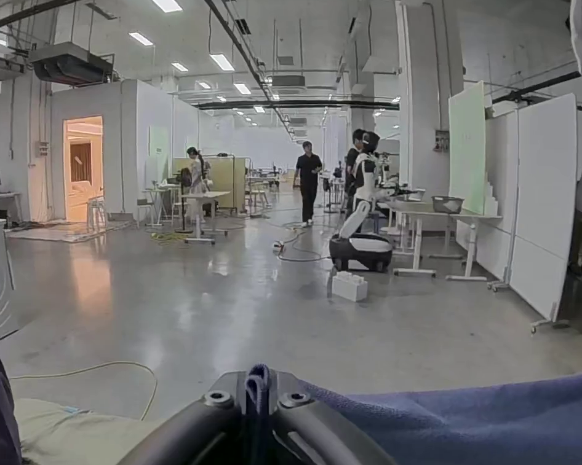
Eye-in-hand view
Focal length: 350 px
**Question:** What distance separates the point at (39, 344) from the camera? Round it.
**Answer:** 193 cm

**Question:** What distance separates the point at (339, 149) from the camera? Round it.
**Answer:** 674 cm

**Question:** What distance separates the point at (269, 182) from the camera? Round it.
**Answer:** 675 cm

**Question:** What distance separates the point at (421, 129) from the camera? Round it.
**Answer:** 537 cm

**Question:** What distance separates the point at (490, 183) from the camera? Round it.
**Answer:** 364 cm

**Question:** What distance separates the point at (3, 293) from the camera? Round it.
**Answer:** 187 cm

